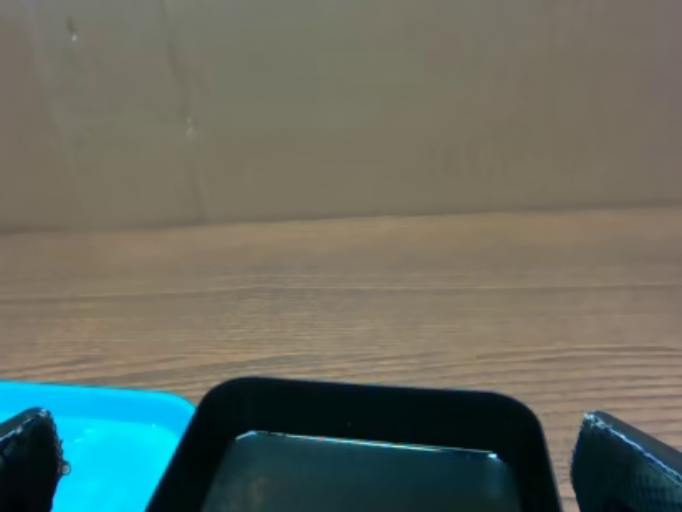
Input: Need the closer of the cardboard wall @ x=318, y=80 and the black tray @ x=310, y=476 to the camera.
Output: the black tray
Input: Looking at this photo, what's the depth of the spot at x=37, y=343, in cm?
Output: 43.9 cm
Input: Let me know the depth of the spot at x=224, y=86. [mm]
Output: 567 mm
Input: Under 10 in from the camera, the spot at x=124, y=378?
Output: no
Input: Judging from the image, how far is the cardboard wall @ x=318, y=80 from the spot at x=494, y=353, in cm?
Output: 33.5 cm
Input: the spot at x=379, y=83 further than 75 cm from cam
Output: no
